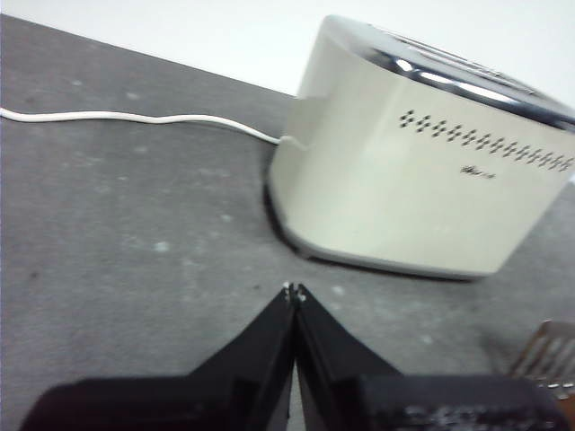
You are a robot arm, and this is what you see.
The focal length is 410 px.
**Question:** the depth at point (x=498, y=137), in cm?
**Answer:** Point (x=498, y=137) sits about 29.8 cm away.

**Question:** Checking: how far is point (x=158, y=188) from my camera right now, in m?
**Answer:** It's about 0.376 m away.

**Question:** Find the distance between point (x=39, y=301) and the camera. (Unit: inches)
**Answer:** 9.6 in from the camera.

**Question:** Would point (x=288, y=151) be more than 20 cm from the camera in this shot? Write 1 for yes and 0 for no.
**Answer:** 1

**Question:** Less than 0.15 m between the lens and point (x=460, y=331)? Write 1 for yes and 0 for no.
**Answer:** 0

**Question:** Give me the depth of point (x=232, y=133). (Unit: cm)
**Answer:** Approximately 53.2 cm.

